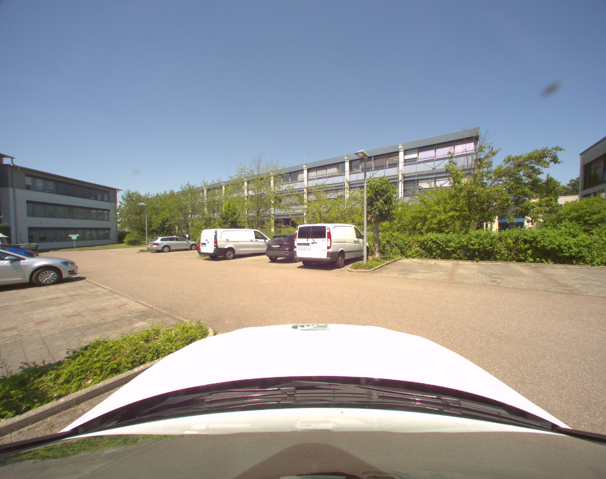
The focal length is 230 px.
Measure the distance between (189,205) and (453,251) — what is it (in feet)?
104

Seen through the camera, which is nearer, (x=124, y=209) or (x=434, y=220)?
(x=434, y=220)

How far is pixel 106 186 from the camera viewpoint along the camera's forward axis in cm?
3855

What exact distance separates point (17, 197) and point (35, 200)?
6.16 feet

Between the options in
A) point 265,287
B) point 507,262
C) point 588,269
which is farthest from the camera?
point 507,262

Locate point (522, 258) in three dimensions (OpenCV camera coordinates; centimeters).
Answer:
(921, 87, 968)

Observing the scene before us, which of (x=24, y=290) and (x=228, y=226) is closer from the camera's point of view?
(x=24, y=290)

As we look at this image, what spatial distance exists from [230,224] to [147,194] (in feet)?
102

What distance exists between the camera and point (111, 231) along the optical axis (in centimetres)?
4030

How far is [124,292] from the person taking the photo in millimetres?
6569

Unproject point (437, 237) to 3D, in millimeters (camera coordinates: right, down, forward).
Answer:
(6589, -43, 11481)

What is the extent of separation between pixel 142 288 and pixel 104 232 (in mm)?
43711

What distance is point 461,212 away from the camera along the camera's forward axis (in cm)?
1213

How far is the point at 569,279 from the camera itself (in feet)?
21.1

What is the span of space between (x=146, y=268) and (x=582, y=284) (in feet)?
52.1

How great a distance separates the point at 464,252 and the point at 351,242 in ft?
18.1

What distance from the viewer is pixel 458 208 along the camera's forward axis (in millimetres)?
11748

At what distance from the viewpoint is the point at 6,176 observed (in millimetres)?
25823

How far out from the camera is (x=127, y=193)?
3368cm

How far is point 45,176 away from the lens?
1167 inches

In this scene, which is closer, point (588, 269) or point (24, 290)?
point (24, 290)

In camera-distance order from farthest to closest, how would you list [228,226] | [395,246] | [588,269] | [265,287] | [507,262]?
[228,226] → [395,246] → [507,262] → [588,269] → [265,287]

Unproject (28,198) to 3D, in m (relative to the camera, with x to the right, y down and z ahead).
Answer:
(-34.03, -4.76, 27.69)
